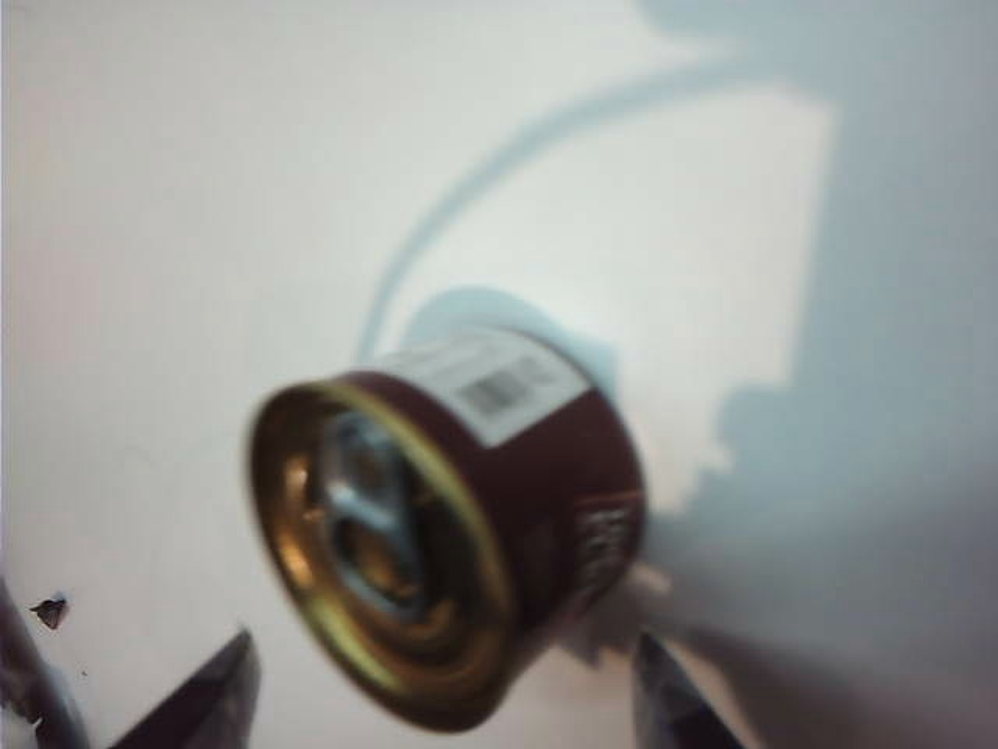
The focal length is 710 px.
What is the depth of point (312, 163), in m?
0.137
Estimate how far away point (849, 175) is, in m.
0.078
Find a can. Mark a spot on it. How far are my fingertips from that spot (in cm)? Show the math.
Where the fingertips would meet: pixel (443, 660), depth ≈ 9.5 cm
Can: pixel (390, 475), depth ≈ 9.8 cm
Ahead = object depth - fingertip depth = 9.8 - 9.5 = 0.3 cm
Right of the fingertips ≈ -0.8 cm
Down from the fingertips ≈ -2.4 cm
Straight-line distance = √(ahead² + right² + down²) = √(0.3² + (-0.8)² + (-2.4)²) = 2.5 cm
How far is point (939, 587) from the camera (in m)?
0.088
